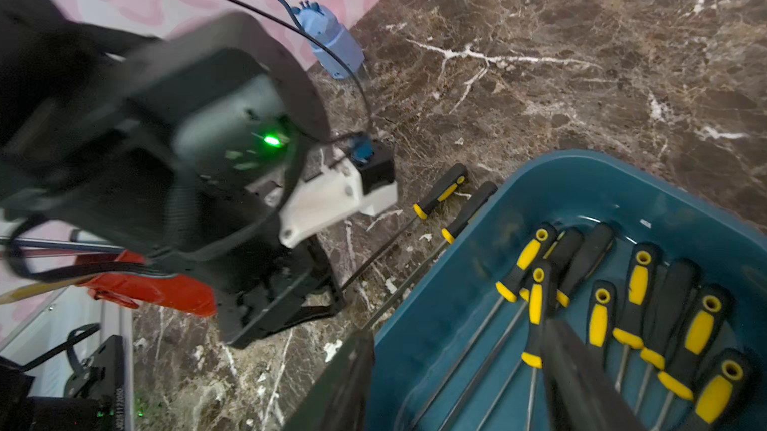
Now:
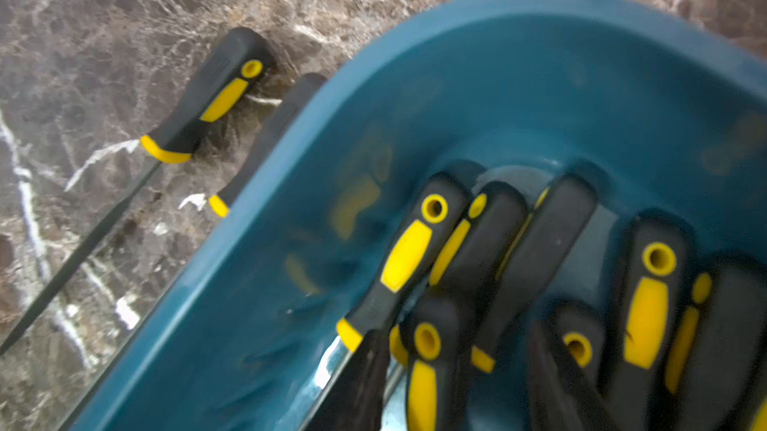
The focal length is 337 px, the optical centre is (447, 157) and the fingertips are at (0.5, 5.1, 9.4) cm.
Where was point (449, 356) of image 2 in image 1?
[547, 281]
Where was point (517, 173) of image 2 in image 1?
[579, 224]
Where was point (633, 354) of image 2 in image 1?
[632, 297]
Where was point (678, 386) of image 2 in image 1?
[653, 311]
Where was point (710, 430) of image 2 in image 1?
[668, 329]
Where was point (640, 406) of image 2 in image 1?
[637, 321]
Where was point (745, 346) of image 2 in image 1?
[681, 291]
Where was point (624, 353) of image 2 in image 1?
[628, 297]
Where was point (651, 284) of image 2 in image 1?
[640, 268]
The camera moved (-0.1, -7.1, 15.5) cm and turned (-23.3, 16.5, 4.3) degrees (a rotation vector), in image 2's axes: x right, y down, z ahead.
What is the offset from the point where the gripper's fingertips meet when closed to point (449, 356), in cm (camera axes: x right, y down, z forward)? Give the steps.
In image 1: (547, 281)
Lens distortion: small
Corrected for the turn = (547, 281) rotated by (23.3, -16.5, -4.3) degrees = (446, 132)
Parallax in y = 132 - 356 = -224 px
Pixels from centre = 132 - 157 = -25 px
Depth = (focal length · move down - pixels from centre · move ahead) / parallax = (337 · (-7.1) - (-25) · 15.5) / (-224) = (-2392.7 - (-387.5)) / (-224) = -2005.2 / (-224) = 9.0 cm
Right of the camera ≈ 0.1 cm
Down from the camera ≈ 4.9 cm
Offset = (right, down, depth) - fingertips = (0.1, 4.9, 9.0) - (0.5, 5.1, 9.4) = (-0.4, -0.2, -0.4) cm
Is that point where the fingertips would close? yes
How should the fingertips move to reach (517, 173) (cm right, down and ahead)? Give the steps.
In image 1: (579, 224)
Lens distortion: small, but non-square pixels can throw off triangulation
Depth ≈ 11.4 cm
Right of the camera = (x - centre x) · depth / focal length = (517 - 447) · 11.4 / 337 = 2.4 cm
Down from the camera = (y - centre y) · depth / focal length = (173 - 157) · 11.4 / 337 = 0.5 cm
Offset = (right, down, depth) - fingertips = (2.4, 0.5, 11.4) - (0.5, 5.1, 9.4) = (1.9, -4.6, 2.0) cm
Is that point where the fingertips would close? no
